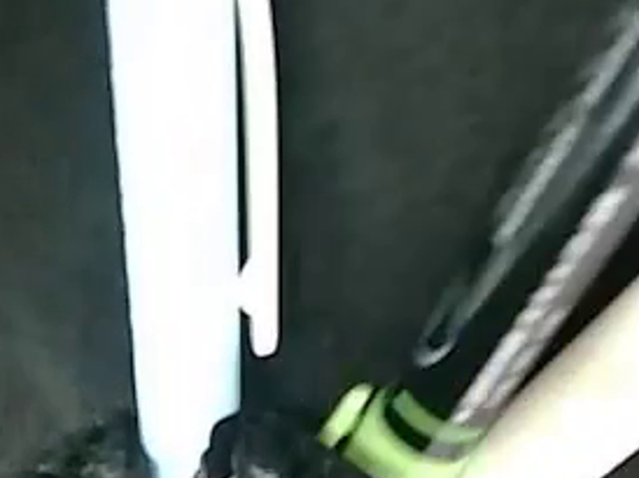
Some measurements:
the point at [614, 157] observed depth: 9.8 centimeters
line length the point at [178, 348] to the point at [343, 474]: 2.4 centimeters
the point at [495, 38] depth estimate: 9.9 centimeters
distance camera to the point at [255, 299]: 11.6 centimeters
